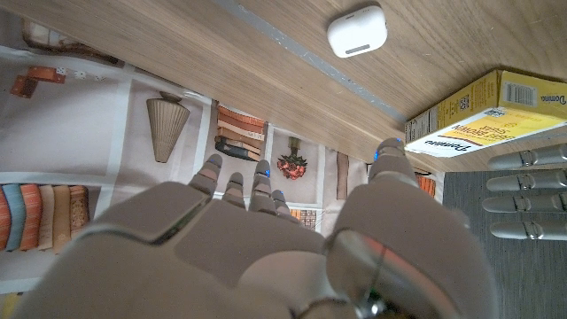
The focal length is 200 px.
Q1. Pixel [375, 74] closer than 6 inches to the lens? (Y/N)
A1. N

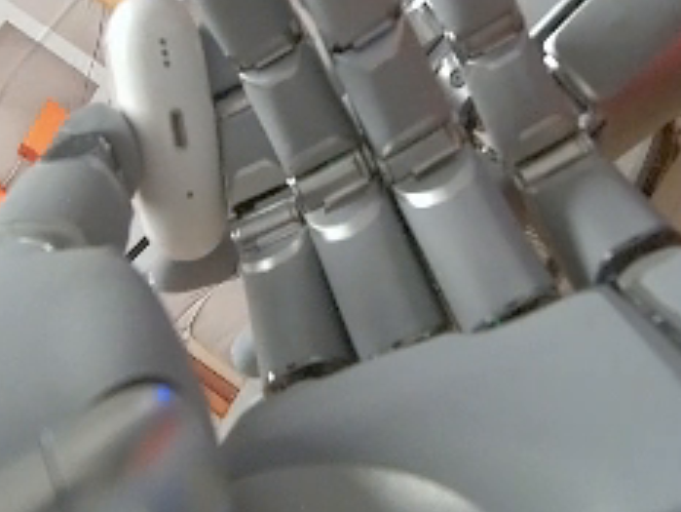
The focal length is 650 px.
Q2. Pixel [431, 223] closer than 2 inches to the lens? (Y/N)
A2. N

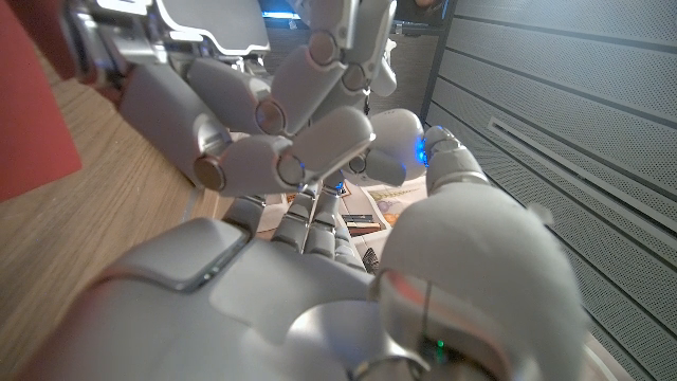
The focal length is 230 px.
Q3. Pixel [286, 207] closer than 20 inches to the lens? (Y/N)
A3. N

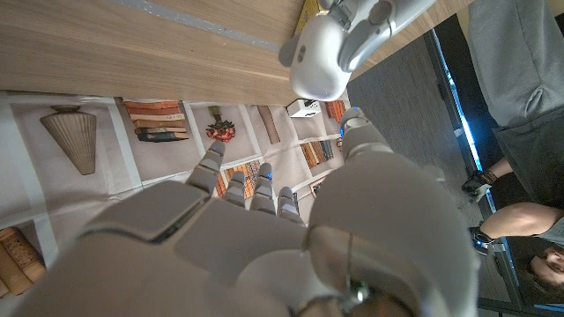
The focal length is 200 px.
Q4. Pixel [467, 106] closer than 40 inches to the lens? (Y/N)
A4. N

